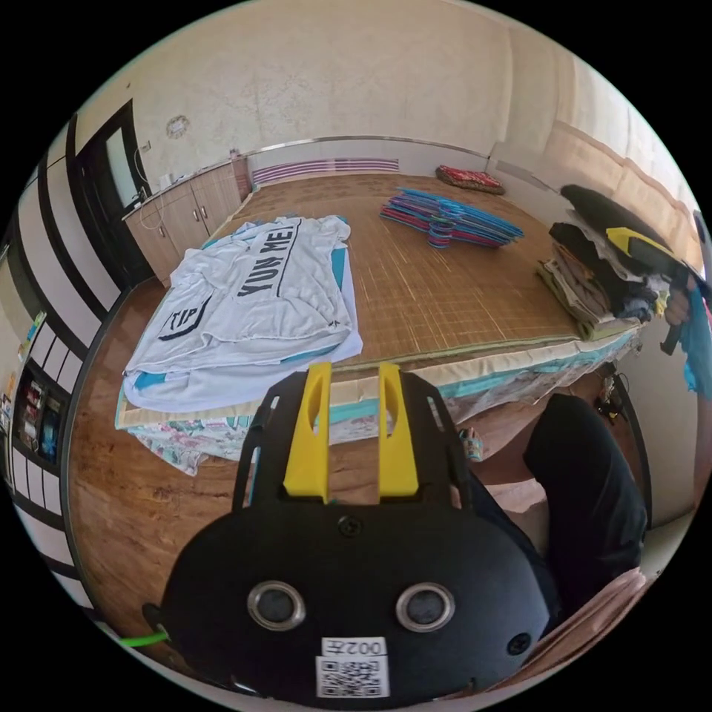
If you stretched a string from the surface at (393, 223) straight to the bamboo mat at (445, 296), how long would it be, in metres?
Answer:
That's roughly 0.426 metres.
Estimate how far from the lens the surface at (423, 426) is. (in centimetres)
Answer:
8.0 centimetres.
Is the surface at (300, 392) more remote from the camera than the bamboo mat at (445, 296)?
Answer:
No
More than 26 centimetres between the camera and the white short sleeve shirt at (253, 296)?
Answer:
Yes
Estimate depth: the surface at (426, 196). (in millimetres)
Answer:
It's about 545 millimetres away.
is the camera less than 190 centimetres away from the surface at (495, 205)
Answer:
Yes
